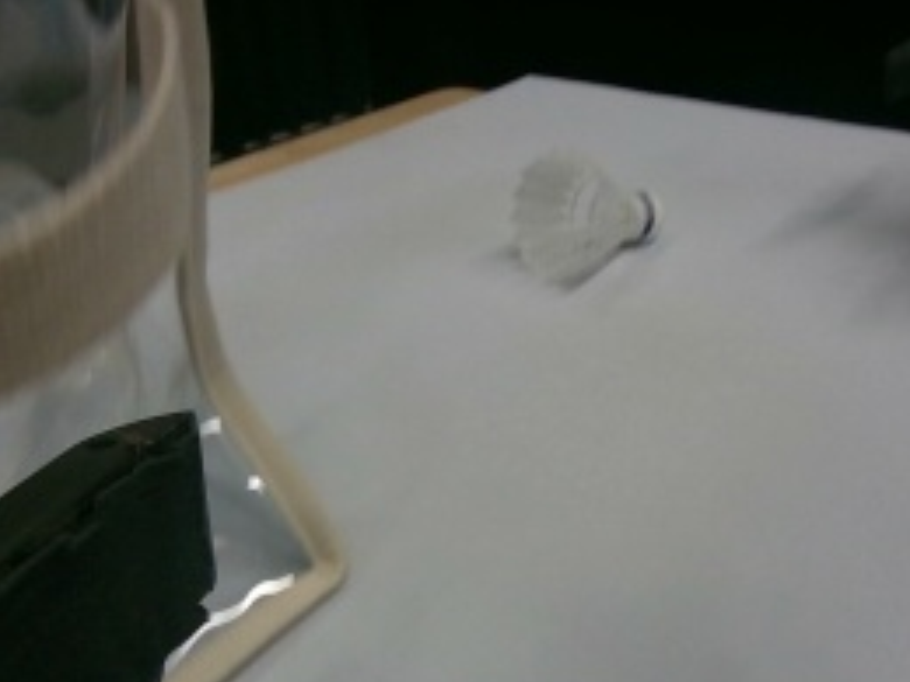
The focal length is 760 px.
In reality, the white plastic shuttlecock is 0.059 metres wide.
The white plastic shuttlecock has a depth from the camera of 0.378 metres.
